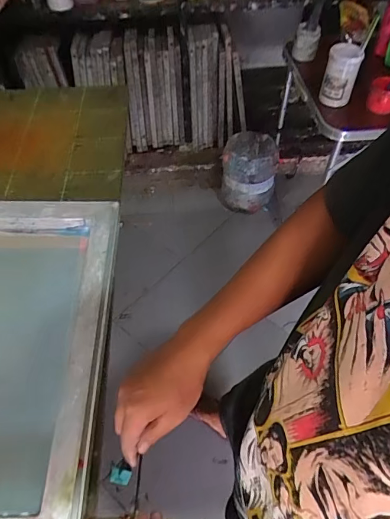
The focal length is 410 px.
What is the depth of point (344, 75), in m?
1.171
